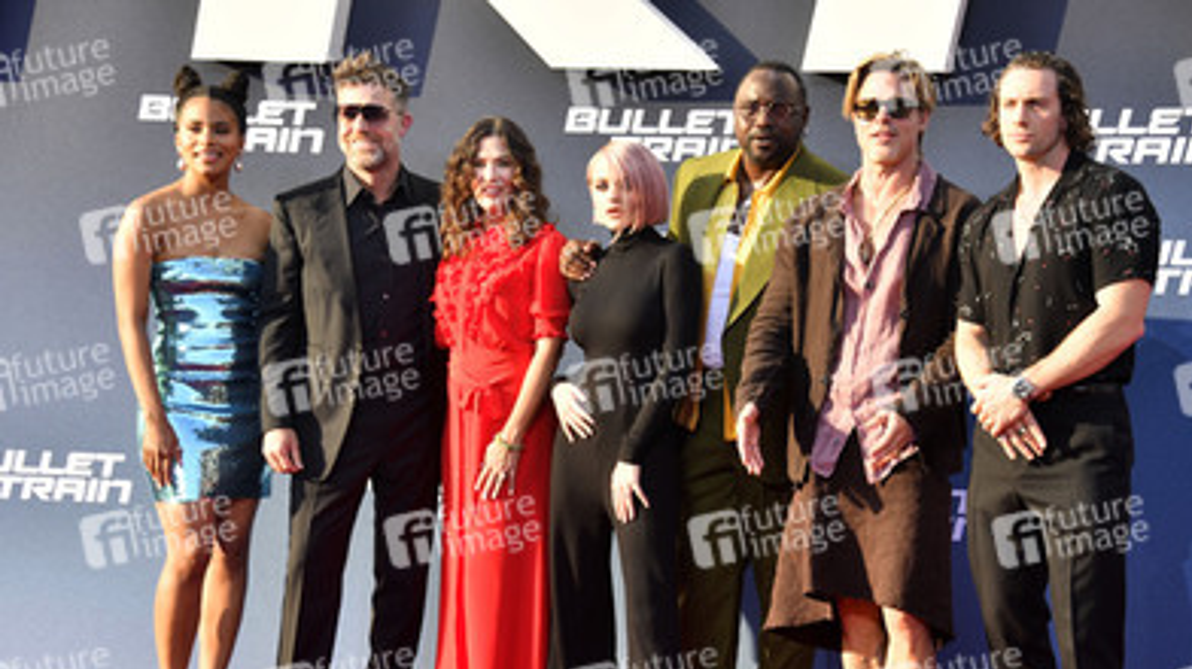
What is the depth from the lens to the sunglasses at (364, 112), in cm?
818.7
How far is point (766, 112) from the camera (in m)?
8.28
